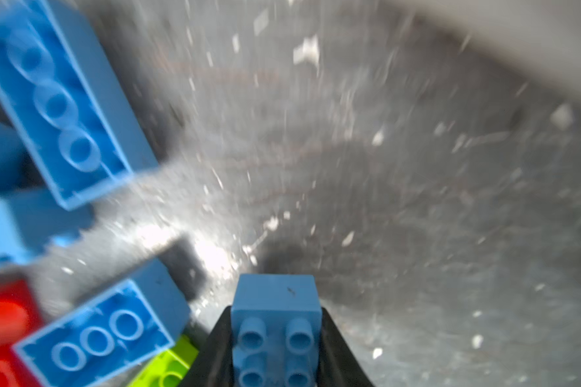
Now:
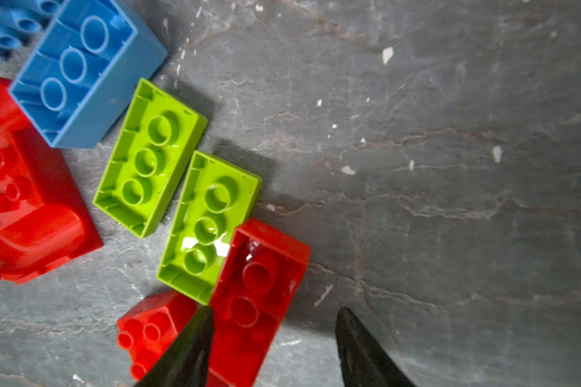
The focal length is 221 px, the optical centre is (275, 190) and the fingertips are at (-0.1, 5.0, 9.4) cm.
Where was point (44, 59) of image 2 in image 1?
[62, 330]
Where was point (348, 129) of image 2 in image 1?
out of view
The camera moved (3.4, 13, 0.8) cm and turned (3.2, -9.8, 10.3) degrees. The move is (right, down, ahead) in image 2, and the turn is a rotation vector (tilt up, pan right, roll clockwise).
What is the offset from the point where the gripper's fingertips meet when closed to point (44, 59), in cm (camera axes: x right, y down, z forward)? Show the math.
In image 1: (62, 330)
Lens distortion: small
With the camera's turn undone = (62, 330) rotated by (-3.2, 9.8, -10.3) degrees = (144, 359)
Parallax in y = 359 - 59 = 300 px
Pixels from centre = 359 - 190 = 169 px
Depth = (focal length * move down - pixels from centre * move ahead) / parallax = (221 * 13 - 169 * 0.8) / 300 = (2873 - 135.2) / 300 = 2737.8 / 300 = 9.1 cm
Right of the camera: about -9.6 cm
Down from the camera: about -5.1 cm
From the fingertips = (right, down, depth) - fingertips = (-9.6, -5.1, 9.1) - (-0.1, 5.0, 9.4) = (-9.5, -10.1, -0.3) cm
Would closing now pinch that exact spot? no
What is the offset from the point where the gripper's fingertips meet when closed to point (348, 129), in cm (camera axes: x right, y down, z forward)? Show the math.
In image 1: out of view, so can't triangulate
Estimated depth: about 9.9 cm
Right of the camera = (x - centre x) * depth / focal length = (348 - 275) * 9.9 / 221 = 3.3 cm
Down from the camera = (y - centre y) * depth / focal length = (129 - 190) * 9.9 / 221 = -2.7 cm
From the fingertips = (right, down, depth) - fingertips = (3.3, -2.7, 9.9) - (-0.1, 5.0, 9.4) = (3.4, -7.7, 0.5) cm
Would closing now pinch that exact spot? no
